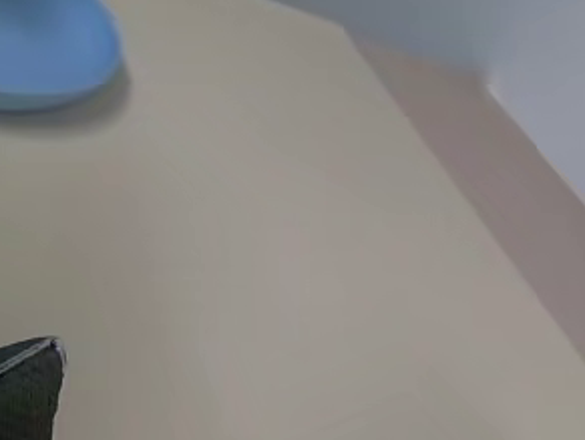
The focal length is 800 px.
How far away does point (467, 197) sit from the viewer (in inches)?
25.86

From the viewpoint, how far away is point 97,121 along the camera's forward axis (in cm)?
46.1

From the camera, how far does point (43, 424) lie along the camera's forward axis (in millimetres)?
94

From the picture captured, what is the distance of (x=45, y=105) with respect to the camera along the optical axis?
0.42 m

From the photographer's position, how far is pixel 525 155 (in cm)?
80.3

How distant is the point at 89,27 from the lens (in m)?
0.50

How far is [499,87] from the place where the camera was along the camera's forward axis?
0.85m
